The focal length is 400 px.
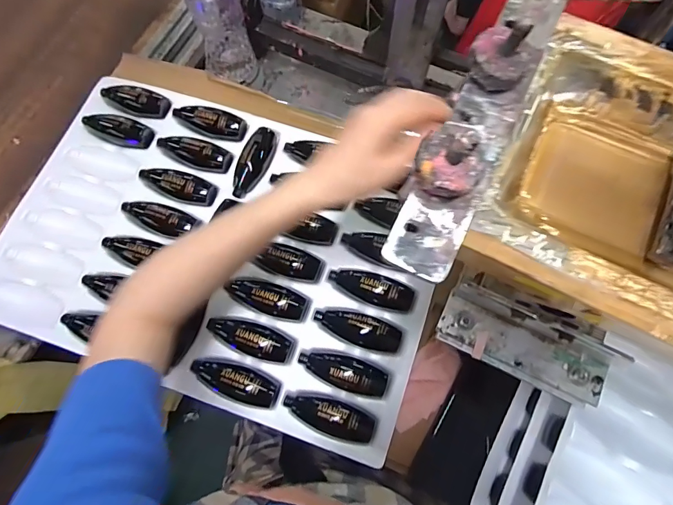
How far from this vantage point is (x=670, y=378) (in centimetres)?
37.5

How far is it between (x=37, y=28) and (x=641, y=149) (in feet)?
3.155

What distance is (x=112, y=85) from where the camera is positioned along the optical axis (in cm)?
59.0

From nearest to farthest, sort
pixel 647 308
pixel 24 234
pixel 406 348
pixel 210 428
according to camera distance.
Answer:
pixel 647 308, pixel 406 348, pixel 24 234, pixel 210 428

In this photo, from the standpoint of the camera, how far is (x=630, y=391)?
0.373 metres

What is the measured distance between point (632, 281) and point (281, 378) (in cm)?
36.8

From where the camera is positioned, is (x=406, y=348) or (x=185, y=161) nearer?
(x=406, y=348)

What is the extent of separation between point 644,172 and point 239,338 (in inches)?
15.42

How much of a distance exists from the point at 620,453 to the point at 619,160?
27.3 centimetres

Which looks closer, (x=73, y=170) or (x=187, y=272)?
(x=187, y=272)

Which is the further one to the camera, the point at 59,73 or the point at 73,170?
the point at 59,73

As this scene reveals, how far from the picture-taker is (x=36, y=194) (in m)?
0.541

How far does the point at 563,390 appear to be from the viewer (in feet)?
1.080

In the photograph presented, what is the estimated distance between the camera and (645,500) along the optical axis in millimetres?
345

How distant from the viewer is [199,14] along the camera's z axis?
1.636 feet

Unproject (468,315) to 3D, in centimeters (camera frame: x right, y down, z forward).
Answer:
(11.4, 5.5, 34.4)

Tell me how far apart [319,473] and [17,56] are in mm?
868

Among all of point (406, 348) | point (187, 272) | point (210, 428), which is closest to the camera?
point (187, 272)

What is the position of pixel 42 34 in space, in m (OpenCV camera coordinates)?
(-0.542, -0.402, 0.737)

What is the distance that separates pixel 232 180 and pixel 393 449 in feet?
1.275

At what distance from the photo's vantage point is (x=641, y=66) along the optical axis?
226 millimetres

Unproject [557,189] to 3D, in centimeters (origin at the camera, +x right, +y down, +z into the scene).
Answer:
(12.8, -3.6, 23.1)

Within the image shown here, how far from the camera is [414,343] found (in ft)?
1.517
